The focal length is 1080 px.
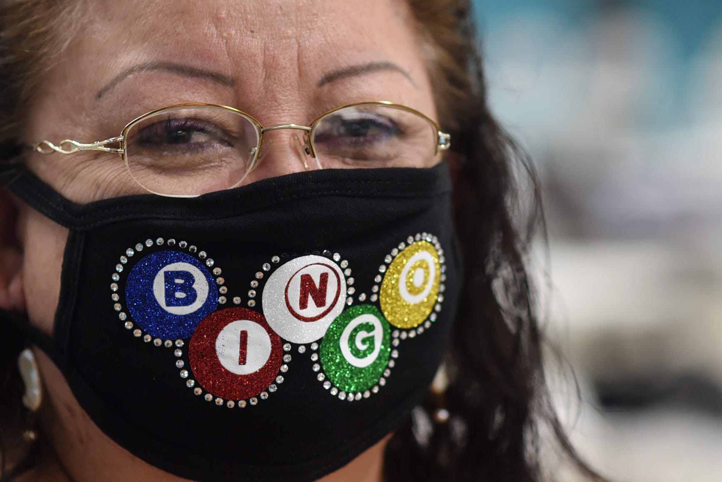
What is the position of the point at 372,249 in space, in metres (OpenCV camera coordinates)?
(0.01, 0.01, 1.13)

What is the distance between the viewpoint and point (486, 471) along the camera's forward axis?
4.79ft

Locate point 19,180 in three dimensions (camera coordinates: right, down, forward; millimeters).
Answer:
(-373, -66, 1162)

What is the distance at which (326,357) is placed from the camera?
3.59ft

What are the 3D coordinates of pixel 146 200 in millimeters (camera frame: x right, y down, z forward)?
(-218, -41, 1084)

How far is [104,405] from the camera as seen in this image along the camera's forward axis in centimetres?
108

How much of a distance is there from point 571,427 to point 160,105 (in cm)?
78

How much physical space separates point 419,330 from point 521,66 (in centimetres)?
680

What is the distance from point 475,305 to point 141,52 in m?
0.59

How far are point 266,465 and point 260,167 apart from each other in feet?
1.00

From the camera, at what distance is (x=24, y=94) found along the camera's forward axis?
1.18 meters

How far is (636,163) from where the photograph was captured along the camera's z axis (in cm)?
683

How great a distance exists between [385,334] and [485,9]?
696 centimetres

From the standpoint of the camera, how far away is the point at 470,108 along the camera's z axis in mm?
1420

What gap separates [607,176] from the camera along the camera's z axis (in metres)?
6.44

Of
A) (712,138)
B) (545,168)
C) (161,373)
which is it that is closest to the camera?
(161,373)

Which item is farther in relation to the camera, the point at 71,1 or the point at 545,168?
the point at 545,168

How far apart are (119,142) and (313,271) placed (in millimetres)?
240

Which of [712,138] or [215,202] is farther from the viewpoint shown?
[712,138]

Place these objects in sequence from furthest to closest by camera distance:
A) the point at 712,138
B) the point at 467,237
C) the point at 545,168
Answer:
the point at 712,138 > the point at 545,168 > the point at 467,237

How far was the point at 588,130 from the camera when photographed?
7.00 meters

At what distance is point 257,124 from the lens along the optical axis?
1102mm

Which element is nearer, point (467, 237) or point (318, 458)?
point (318, 458)
